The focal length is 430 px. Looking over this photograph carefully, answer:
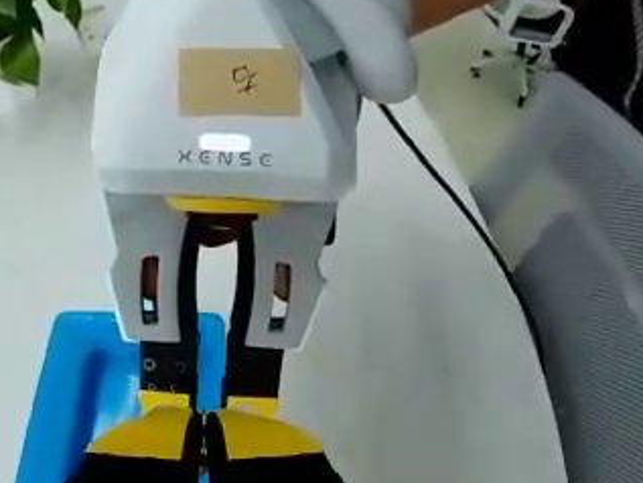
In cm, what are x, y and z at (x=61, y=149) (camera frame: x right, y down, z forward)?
(-32.1, -11.7, 45.7)

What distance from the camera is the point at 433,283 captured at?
369 millimetres

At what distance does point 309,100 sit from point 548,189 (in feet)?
1.259

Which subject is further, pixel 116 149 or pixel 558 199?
pixel 558 199

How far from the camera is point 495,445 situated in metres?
0.278

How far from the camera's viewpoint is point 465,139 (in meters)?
1.791

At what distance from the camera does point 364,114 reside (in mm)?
528

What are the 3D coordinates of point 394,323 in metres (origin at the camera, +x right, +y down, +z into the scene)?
(0.061, 0.065, 0.340)

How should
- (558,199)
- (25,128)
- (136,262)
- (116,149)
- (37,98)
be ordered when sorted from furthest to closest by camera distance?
(37,98) → (25,128) → (558,199) → (136,262) → (116,149)

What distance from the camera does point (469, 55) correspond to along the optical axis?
2.363m

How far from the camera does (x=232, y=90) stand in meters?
0.081

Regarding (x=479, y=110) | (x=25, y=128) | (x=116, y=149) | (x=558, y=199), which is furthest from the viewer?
(x=479, y=110)

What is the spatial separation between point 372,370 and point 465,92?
2.073m

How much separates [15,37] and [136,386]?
46.8 centimetres

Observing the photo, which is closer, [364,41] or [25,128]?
[364,41]

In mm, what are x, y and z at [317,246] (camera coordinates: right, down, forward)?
(-1, 2, 159)

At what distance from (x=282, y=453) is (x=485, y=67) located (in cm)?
262.2

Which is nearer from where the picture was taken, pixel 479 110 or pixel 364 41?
pixel 364 41

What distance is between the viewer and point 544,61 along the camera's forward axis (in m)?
2.166

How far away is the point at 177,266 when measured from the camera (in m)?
0.147

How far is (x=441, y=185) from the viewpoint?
0.450 metres

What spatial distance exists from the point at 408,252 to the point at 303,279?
24.3 centimetres

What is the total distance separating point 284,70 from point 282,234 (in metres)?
0.079
